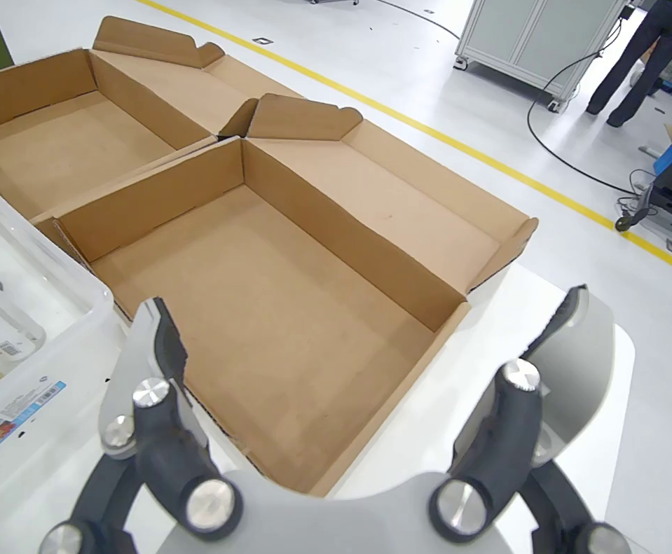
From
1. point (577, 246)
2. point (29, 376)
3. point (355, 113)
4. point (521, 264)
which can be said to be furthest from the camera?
point (577, 246)

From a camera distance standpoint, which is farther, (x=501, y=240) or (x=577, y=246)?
(x=577, y=246)

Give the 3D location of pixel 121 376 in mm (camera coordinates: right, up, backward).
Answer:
(-58, -27, -91)

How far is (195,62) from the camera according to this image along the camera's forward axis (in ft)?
2.097

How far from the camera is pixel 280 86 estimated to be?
2.045 feet

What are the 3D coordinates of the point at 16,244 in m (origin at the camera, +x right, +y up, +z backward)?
(-0.341, 0.034, -0.355)

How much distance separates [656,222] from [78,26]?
145.87 inches

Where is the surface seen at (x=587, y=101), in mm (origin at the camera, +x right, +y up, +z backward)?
(2119, 1485, -2600)

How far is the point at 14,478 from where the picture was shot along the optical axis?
24.3 centimetres

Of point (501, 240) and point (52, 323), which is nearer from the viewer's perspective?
point (52, 323)

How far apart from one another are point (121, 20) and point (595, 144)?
8.857ft

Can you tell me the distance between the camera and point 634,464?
0.871 meters

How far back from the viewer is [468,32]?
244.7cm

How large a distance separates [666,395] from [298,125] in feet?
4.793

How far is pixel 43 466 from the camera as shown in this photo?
0.825 feet

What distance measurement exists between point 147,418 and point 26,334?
1.022 feet

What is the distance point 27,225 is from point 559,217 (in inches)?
72.91

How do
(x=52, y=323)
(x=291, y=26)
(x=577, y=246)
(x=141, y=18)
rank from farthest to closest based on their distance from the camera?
1. (x=291, y=26)
2. (x=141, y=18)
3. (x=577, y=246)
4. (x=52, y=323)

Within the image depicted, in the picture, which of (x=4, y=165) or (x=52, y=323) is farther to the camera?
(x=4, y=165)

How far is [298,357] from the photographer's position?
1.065 feet

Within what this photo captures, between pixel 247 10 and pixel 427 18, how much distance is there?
1999mm

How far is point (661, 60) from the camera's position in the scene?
1.911 metres

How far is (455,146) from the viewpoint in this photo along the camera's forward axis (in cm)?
180.5
